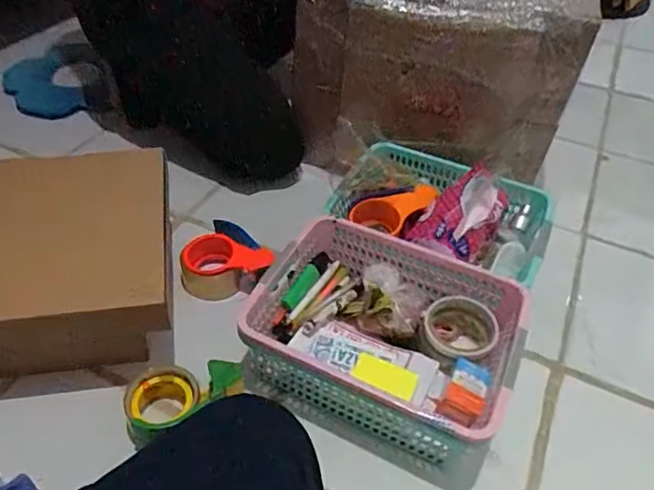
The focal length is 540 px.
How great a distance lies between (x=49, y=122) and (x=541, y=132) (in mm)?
1013

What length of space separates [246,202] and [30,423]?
568 millimetres

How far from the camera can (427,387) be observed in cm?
67.7

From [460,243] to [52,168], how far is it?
59.4 centimetres

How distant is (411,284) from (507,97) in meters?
0.353

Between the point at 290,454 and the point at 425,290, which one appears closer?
the point at 290,454

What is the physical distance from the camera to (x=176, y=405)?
685mm

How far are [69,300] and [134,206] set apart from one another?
13.8 cm

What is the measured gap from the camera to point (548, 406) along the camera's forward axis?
0.725m

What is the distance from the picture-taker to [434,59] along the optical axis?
862 millimetres

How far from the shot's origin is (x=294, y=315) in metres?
0.735

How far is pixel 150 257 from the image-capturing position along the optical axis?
610mm

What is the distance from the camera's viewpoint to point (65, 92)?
4.212ft

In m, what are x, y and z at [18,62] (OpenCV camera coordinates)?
(-0.745, -0.442, 1.259)

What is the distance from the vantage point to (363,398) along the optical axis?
2.008 feet

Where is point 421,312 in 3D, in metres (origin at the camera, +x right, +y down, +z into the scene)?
(0.130, 0.095, 0.765)

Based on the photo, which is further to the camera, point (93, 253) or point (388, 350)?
point (388, 350)

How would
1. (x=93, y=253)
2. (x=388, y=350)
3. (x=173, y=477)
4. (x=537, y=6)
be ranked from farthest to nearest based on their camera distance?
(x=537, y=6), (x=388, y=350), (x=93, y=253), (x=173, y=477)

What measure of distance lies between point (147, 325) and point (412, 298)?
359 mm

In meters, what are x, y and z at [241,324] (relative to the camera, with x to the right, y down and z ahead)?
(-0.102, 0.094, 0.640)

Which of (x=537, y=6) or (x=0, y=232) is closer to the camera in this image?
(x=0, y=232)

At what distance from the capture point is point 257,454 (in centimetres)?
49.0

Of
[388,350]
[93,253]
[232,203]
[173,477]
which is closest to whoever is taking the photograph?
[173,477]
